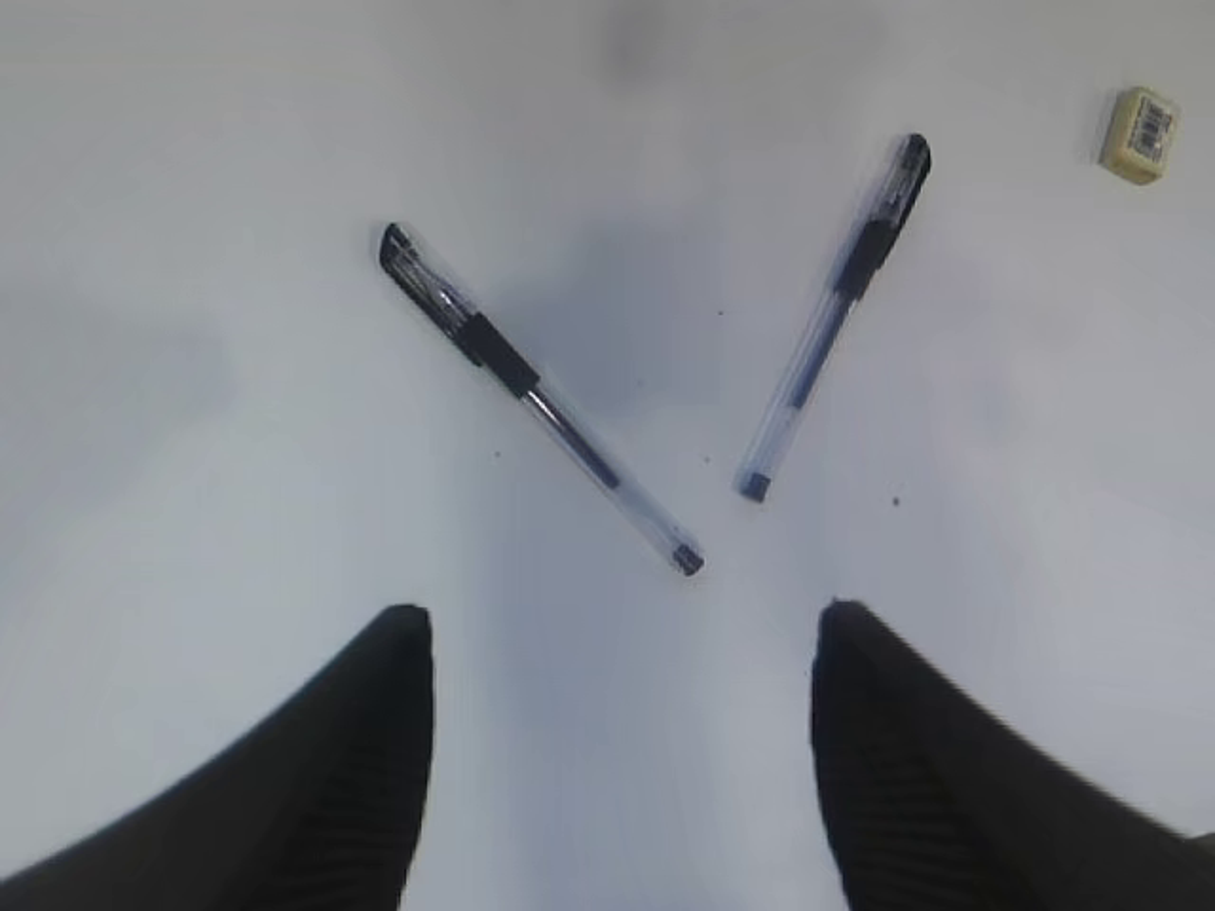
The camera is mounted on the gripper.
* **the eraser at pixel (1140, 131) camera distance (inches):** 14.2
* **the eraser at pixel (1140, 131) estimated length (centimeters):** 3.4
